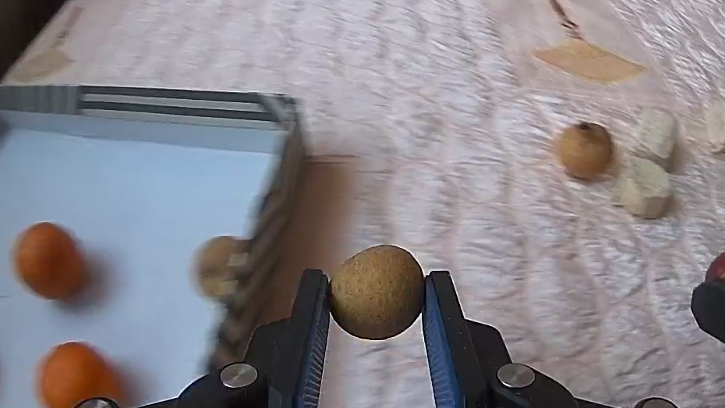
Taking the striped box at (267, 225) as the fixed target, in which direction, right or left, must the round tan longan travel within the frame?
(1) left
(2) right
(1) left
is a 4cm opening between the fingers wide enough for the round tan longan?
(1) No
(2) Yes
(2) Yes
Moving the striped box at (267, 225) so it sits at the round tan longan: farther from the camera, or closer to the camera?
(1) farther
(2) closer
(2) closer
